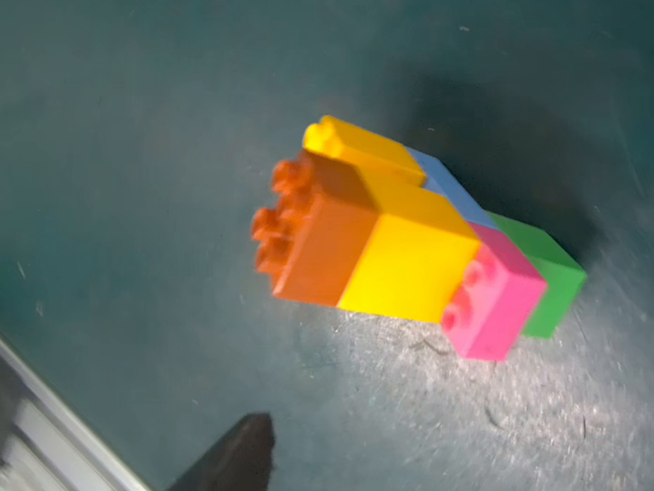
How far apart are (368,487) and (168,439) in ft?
0.461

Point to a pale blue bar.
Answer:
(452, 188)

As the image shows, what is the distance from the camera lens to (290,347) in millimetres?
291

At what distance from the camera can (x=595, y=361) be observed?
7.78 inches

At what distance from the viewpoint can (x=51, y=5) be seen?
1.197 feet

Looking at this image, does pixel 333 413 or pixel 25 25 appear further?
pixel 25 25

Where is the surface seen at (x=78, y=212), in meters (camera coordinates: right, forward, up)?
(-0.157, 0.374, 0.024)

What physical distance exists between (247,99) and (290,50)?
0.038 meters

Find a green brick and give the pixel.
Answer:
[556, 277]

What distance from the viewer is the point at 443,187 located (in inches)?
7.16

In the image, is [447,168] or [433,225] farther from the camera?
[447,168]

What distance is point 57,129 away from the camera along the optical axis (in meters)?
0.376

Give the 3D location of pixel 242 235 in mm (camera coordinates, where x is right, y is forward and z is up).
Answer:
(-45, 300, 7)

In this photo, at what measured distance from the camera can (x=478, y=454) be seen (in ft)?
0.775

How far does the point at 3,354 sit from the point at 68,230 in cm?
10.9

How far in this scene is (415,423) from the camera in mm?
253

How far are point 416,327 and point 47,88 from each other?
0.299 meters

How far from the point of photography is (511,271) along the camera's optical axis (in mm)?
145

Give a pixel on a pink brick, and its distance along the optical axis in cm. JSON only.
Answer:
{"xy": [497, 300], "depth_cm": 14.6}
